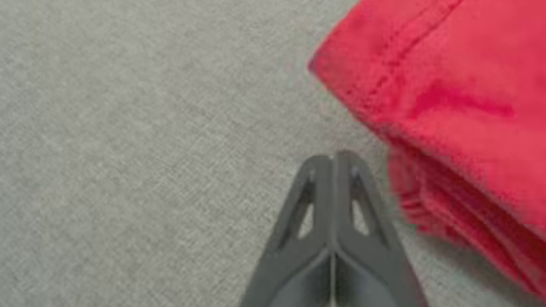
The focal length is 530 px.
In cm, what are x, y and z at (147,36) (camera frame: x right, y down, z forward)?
(-6.0, -5.6, 25.6)

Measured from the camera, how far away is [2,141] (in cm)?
22.9

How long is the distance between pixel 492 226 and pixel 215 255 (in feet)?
0.282

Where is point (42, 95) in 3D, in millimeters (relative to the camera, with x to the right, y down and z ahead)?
(-102, -26, 242)

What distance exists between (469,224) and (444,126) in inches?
1.06

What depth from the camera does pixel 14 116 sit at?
0.779 feet

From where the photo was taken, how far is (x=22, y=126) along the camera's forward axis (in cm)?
23.1

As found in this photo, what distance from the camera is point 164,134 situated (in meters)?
0.211

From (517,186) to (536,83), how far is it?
38mm

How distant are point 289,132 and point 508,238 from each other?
9.4 centimetres

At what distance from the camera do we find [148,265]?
17.4cm

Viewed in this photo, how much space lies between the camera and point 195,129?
0.685 ft

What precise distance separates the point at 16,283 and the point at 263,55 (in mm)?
128

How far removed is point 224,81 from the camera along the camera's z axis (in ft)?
0.734

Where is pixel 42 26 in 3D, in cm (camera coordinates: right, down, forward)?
(-12.0, -6.7, 28.2)

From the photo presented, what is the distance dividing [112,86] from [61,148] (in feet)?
0.118

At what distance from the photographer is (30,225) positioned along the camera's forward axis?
197 mm

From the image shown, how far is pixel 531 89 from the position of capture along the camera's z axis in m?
0.134
